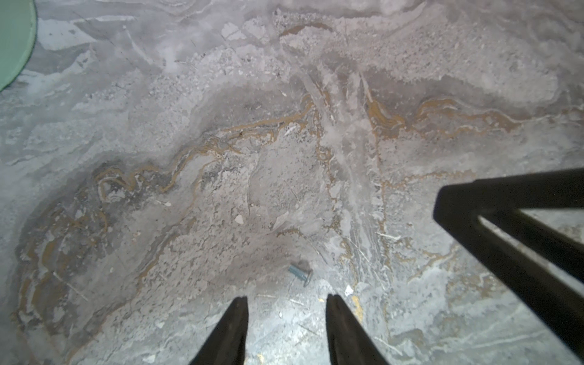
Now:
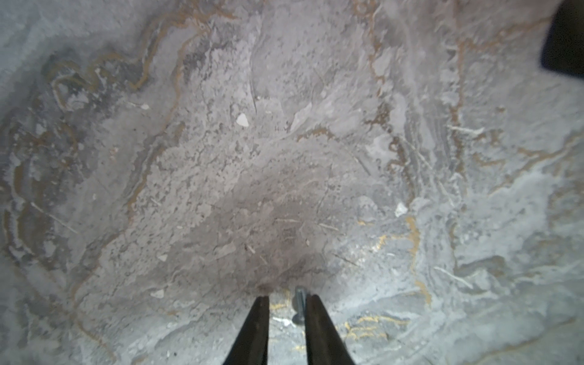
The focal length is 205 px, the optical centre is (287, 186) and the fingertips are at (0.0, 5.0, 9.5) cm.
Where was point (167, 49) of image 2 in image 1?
[192, 167]
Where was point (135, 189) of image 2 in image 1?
[147, 265]
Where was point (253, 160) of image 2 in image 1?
[244, 248]
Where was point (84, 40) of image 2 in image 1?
[131, 156]
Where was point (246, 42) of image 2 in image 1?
[247, 168]
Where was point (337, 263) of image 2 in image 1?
[302, 332]
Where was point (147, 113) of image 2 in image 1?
[169, 209]
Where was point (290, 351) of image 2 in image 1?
out of view
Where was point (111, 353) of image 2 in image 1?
out of view
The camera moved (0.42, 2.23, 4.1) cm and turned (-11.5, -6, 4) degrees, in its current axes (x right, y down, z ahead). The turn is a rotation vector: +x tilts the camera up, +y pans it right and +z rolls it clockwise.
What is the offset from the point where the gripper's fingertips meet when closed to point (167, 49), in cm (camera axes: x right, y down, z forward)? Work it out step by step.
Same point in image 1: (192, 167)
Lens distortion: small
With the camera's turn undone = (192, 167) rotated by (11.5, 6, -4) degrees = (212, 132)
Disparity in y = 132 - 49 = 83 px
Pixels from centre = 132 - 186 = -54 px
Depth = (focal length · move down - pixels from centre · move ahead) / disparity = (205 · 2.23 - (-54) · 4.1) / 83 = (457.15 - (-221.4)) / 83 = 678.55 / 83 = 8.2 cm
Right of the camera ≈ -4.8 cm
Down from the camera ≈ -5.1 cm
From the fingertips = (right, down, depth) - fingertips = (-4.8, -5.1, 8.2) - (0.0, 5.0, 9.5) = (-4.8, -10.1, -1.3) cm
Would closing now pinch that exact spot? no
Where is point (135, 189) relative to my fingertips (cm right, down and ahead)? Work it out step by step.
Same point in image 1: (147, 265)
Lens distortion: small
With the camera's turn undone = (147, 265) rotated by (11.5, 6, -4) degrees = (187, 225)
Disparity in x = 187 - 135 = 52 px
Pixels from centre = 187 - 287 = -100 px
Depth = (focal length · move right - pixels from centre · move ahead) / disparity = (205 · 0.42 - (-100) · 4.1) / 52 = (86.1 - (-410)) / 52 = 496.1 / 52 = 9.5 cm
Right of the camera = (x - centre x) · depth / focal length = (135 - 287) · 9.5 / 205 = -7.0 cm
Down from the camera = (y - centre y) · depth / focal length = (189 - 186) · 9.5 / 205 = 0.1 cm
From the fingertips = (right, down, depth) - fingertips = (-7.0, 0.1, 9.5) - (0.0, 5.0, 9.5) = (-7.0, -4.9, 0.0) cm
Would closing now pinch that exact spot? no
